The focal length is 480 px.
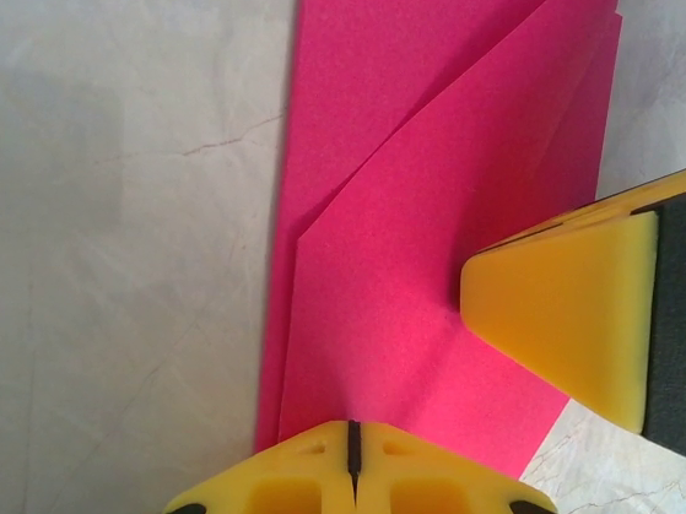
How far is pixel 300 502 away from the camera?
7.0 cm

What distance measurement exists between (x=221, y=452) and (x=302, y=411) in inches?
0.60

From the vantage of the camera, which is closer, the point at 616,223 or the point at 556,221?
the point at 616,223

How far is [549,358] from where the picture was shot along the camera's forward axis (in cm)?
8.2

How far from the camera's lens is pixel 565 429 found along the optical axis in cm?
14.2

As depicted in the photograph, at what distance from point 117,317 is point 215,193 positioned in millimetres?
23

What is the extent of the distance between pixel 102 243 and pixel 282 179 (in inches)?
1.12

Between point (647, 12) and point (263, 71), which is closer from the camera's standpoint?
point (263, 71)

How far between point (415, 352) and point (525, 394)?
45mm

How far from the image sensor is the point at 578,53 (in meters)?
0.115

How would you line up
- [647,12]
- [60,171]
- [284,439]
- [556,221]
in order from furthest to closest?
1. [647,12]
2. [556,221]
3. [284,439]
4. [60,171]

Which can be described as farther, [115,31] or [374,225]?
[374,225]

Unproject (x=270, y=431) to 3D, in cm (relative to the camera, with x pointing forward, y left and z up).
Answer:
(8.4, 1.3, -3.1)

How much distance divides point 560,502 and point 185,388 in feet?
0.431

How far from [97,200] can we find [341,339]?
46 mm

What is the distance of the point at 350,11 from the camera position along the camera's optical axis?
0.263 feet

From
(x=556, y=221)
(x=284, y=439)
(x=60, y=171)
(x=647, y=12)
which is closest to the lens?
(x=60, y=171)

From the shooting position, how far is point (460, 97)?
95 mm

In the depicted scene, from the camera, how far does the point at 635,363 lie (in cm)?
7.1

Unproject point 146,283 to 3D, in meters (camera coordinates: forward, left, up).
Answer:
(0.069, 0.028, -0.004)

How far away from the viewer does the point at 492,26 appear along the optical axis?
0.320 ft

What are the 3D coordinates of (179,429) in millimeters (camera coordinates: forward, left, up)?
(75, 26, -27)

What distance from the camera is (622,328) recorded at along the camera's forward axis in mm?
71
